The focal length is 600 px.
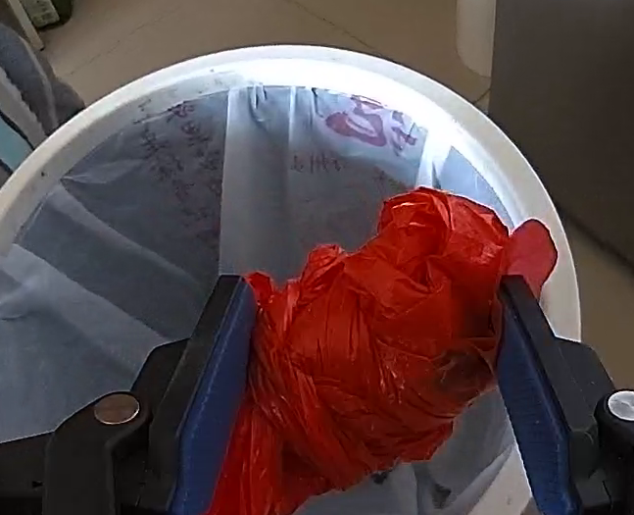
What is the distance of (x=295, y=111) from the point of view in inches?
10.69

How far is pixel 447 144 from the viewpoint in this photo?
233 millimetres

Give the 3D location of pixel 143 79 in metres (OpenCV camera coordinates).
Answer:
(-0.081, -0.079, 0.263)

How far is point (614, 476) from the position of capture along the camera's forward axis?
7.0 cm

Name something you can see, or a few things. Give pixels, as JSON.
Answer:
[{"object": "clear printed liner", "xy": [213, 208]}]

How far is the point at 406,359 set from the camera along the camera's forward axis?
0.109 m

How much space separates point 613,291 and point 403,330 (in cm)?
62.6

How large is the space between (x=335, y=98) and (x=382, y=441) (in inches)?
7.05

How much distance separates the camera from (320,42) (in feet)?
3.090

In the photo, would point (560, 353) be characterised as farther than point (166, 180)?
No

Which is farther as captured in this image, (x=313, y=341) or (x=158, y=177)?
(x=158, y=177)

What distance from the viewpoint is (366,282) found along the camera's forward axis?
114 millimetres

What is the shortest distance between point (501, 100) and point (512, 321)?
1.880 feet

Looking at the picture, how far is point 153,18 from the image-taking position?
1.046 metres

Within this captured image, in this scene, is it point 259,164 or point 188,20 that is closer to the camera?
point 259,164

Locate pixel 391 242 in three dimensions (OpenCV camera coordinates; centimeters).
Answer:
(1.5, -0.3, 11.9)

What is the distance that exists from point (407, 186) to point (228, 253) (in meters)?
0.113

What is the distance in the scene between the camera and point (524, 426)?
9.0 cm
